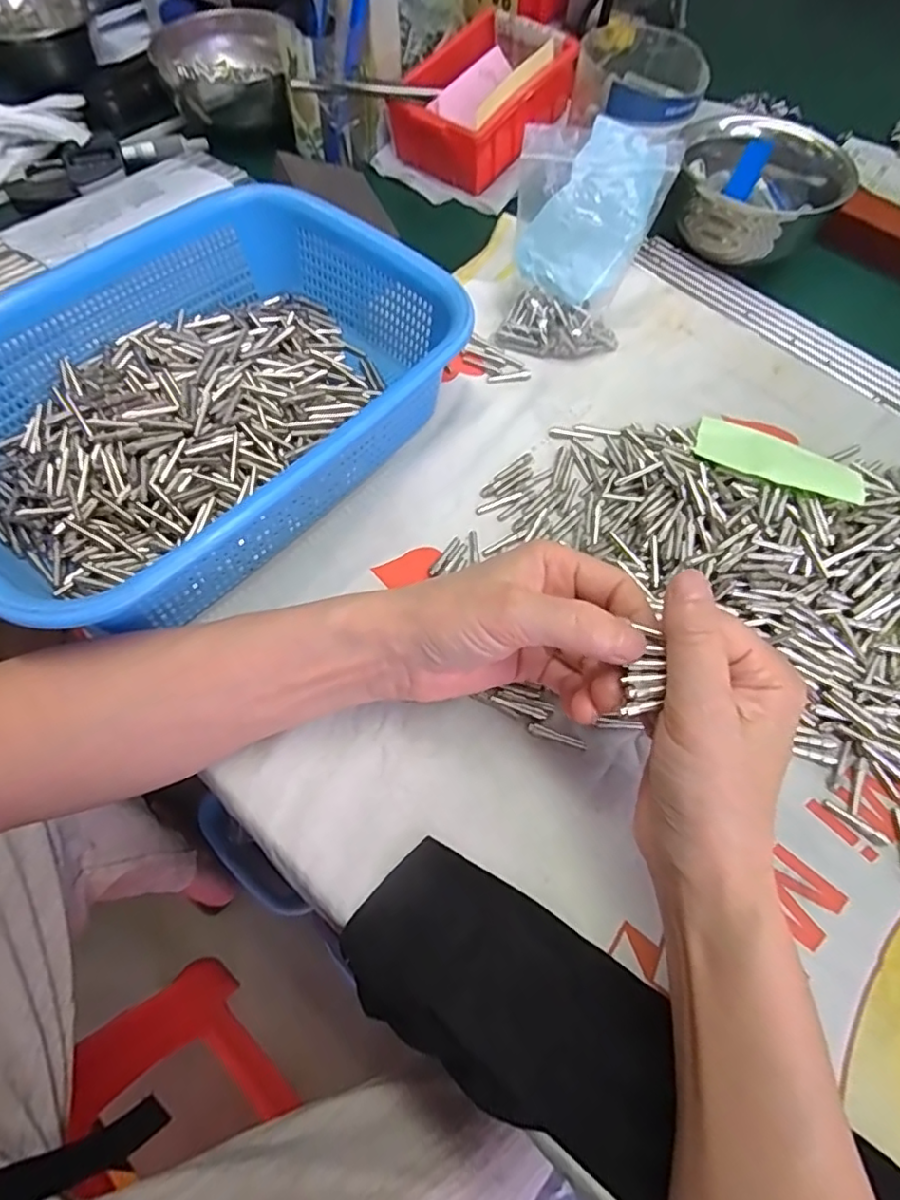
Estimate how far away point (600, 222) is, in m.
0.370
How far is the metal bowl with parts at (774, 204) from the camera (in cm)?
46.1
